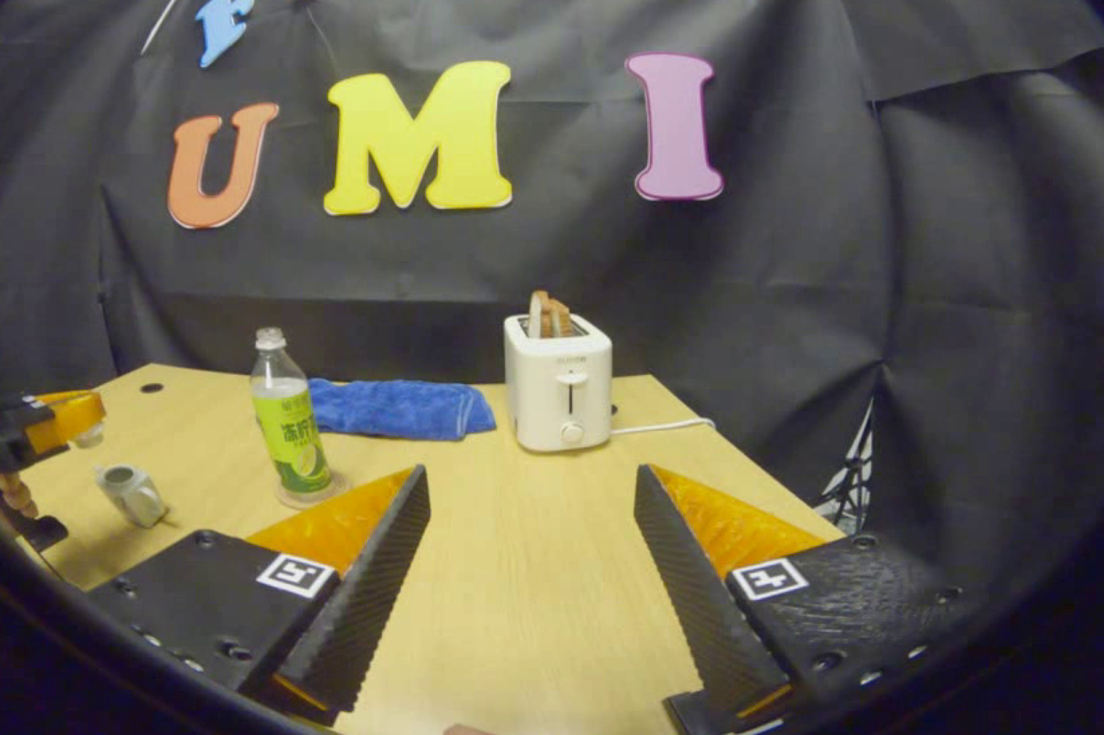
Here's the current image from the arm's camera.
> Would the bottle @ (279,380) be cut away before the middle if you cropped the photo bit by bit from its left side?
yes
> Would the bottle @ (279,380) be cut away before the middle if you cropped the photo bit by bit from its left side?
yes
